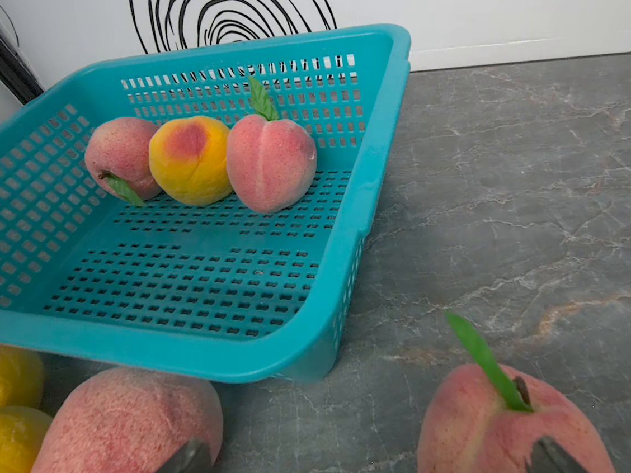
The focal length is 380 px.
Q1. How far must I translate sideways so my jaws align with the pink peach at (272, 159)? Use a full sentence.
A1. Taken left-right from the claw, the pink peach at (272, 159) is located 3.1 inches left.

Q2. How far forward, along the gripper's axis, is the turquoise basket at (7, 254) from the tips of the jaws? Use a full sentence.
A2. The turquoise basket lies ahead of the gripper tips, along the gripper axis, by 7.6 inches.

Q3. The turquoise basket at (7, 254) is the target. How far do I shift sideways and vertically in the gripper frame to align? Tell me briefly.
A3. Move the gripper 11.9 inches left and 3.4 inches down.

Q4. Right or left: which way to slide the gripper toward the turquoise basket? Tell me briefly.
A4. Measured against the claw, the turquoise basket lies left.

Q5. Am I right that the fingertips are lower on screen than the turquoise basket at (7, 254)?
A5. Yes.

